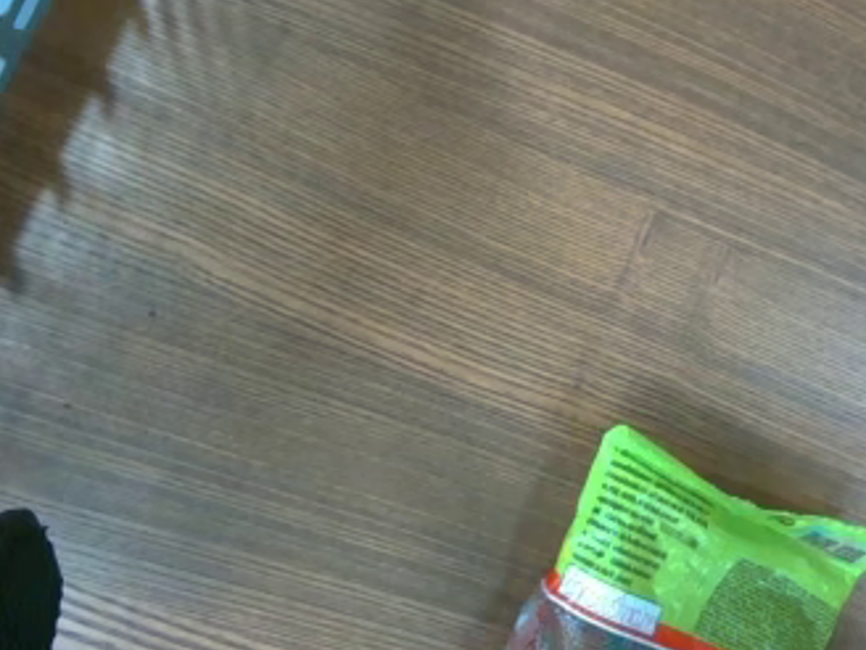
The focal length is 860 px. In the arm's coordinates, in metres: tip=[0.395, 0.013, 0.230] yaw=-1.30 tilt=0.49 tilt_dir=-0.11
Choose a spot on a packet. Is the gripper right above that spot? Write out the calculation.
Packet: at (677, 619)
Where the gripper would land: (364, 337)
Gap right in the image ≈ 0.122 m
Gap up in the image ≈ -0.111 m
Image right, in the arm's axes = (cos(yaw), sin(yaw)) = (cos(-1.30), sin(-1.30)) = (0.267, -0.964)
Image up, in the arm's axes = (-sin(yaw), cos(yaw)) = (0.964, 0.267)
Move = gap right · image right + gap up · image up = 0.122 · (0.267, -0.964) + (-0.111) · (0.964, 0.267) = (-0.074, -0.147) m
New position = tip + move = (0.395, 0.013) + (-0.074, -0.147) = (0.321, -0.134) m
Length of the move = √((-0.074)² + (-0.147)²) = 0.165 m
Lined up (within 0.02 m)? 0.165 ≥ 0.02, so no
